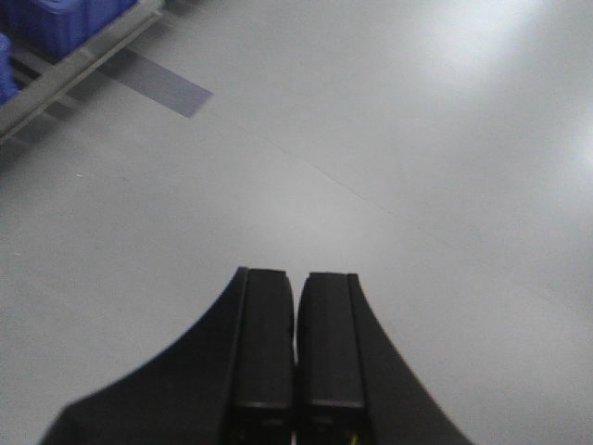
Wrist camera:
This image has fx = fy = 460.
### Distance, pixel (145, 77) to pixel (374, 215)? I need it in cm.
Approximately 79.6 cm

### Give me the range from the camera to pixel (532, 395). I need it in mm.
Approximately 1163 mm

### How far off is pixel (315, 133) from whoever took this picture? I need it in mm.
Approximately 1396 mm

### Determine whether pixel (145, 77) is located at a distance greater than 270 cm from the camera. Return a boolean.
False

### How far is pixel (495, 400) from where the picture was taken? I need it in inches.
Approximately 44.9 in

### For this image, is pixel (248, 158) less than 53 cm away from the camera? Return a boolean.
False

